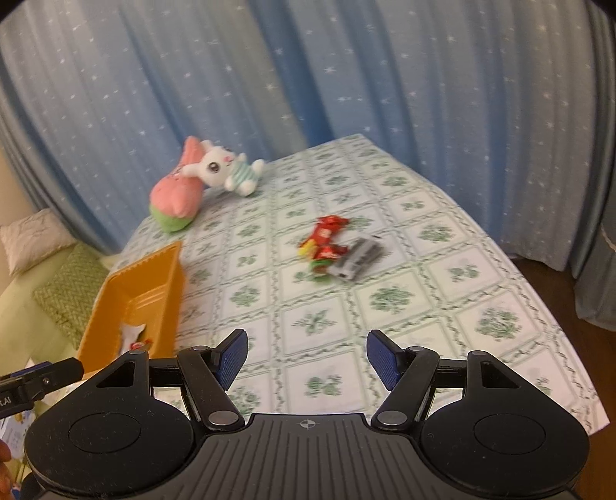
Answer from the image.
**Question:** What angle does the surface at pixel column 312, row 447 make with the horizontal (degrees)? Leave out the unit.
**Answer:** 36

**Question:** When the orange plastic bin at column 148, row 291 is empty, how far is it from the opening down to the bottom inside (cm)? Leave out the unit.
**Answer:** 6.2

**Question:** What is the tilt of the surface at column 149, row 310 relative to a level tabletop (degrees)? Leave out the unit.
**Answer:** 1

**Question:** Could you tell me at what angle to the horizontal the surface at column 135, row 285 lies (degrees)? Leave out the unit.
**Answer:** 74

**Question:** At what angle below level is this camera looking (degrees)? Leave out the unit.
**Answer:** 37

